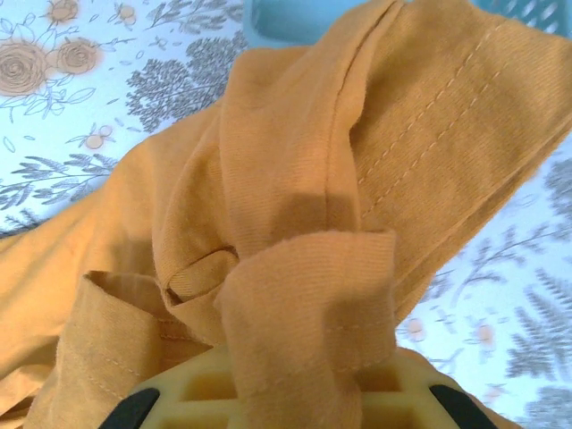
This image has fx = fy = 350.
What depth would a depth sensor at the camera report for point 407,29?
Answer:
9.8 centimetres.
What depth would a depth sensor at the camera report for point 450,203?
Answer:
9.6 centimetres.
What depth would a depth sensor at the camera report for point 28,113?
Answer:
24.5 centimetres.
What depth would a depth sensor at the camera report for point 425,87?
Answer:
9.6 centimetres.
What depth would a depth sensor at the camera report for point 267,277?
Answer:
5.9 centimetres.
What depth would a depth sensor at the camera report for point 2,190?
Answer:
23.5 centimetres.
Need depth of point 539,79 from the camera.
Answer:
9.2 centimetres.
